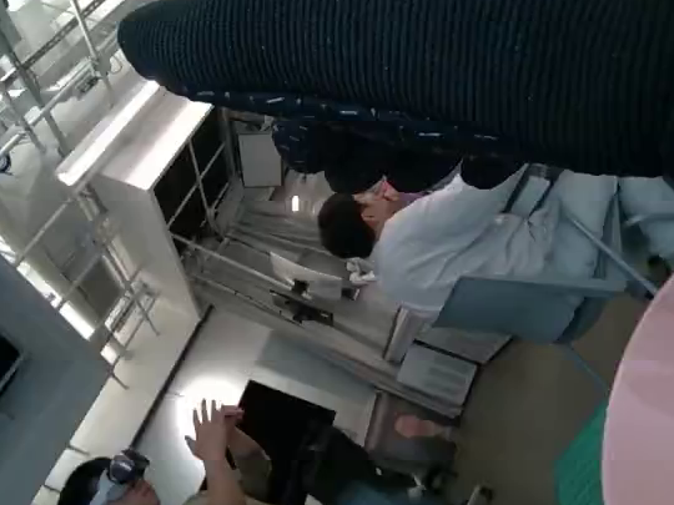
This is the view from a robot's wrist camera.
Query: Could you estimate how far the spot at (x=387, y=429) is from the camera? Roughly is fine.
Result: 4.18m from the camera.
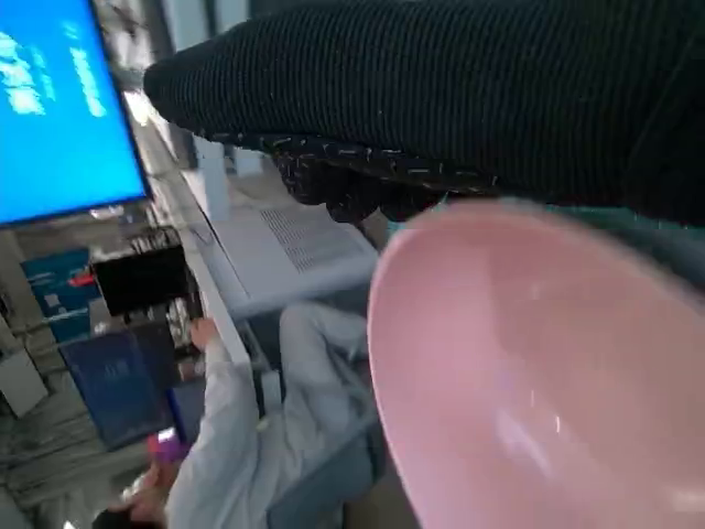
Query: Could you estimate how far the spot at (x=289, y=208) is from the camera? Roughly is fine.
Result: 1.35m from the camera.
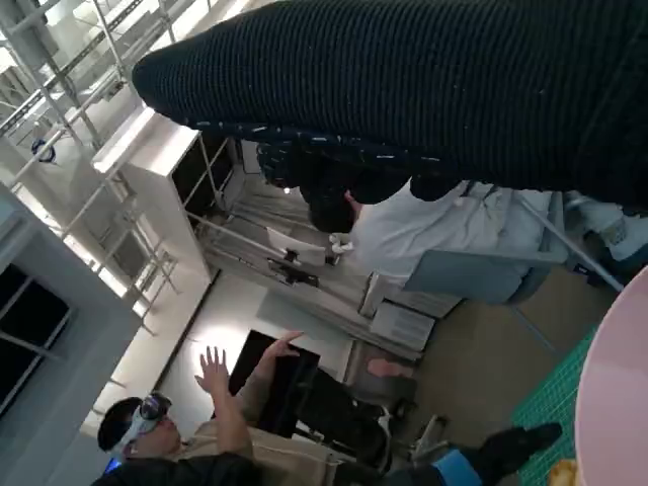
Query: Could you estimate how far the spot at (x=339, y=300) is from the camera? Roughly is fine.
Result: 4.46m from the camera.
